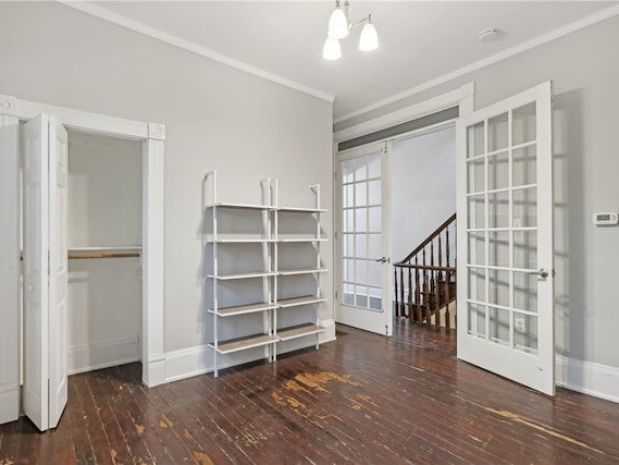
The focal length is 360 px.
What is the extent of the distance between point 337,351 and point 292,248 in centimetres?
116

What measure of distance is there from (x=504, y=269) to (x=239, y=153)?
101 inches

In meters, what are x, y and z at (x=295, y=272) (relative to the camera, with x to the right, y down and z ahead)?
(-0.14, 0.39, 3.46)

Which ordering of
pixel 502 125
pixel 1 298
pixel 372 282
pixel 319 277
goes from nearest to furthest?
pixel 1 298 → pixel 502 125 → pixel 319 277 → pixel 372 282

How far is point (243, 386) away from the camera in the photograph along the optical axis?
2.84 meters

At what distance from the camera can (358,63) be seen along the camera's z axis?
3453mm

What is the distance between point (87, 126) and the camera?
8.29 feet

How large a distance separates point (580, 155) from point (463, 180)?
876 millimetres

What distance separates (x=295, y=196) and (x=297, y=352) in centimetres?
162

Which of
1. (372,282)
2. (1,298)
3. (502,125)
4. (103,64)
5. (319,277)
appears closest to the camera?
(1,298)

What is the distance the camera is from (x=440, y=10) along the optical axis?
266 cm

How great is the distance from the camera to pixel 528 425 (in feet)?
7.46

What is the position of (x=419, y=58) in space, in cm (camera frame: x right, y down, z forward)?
(102, -162, 337)

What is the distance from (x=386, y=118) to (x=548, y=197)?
6.94 ft

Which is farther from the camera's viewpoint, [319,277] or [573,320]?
[319,277]

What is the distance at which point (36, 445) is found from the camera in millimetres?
1987

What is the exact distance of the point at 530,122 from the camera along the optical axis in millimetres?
2915

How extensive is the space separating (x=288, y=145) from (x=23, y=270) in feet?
8.26

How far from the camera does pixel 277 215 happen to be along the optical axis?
3.63 meters

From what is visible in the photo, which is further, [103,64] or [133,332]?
[133,332]

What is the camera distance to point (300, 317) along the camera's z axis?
12.6ft

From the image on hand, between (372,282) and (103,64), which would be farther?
(372,282)

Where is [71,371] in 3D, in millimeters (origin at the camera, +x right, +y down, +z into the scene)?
(-2026, 1183, 2996)
